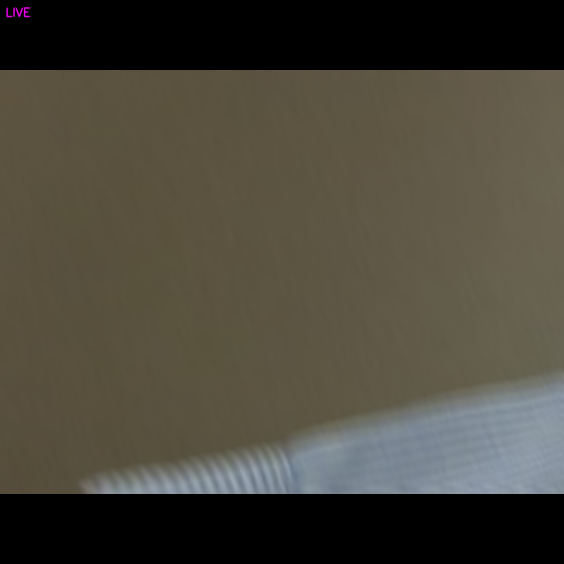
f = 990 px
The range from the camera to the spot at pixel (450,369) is 227 millimeters.
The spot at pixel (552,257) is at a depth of 258 millimeters.
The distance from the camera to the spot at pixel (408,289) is 240 millimeters.
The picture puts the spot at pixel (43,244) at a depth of 224 millimeters.
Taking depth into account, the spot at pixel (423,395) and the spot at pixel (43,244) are 90 millimeters apart.
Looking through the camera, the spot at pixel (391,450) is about 205 millimeters away.
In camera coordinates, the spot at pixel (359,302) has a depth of 234 millimeters.
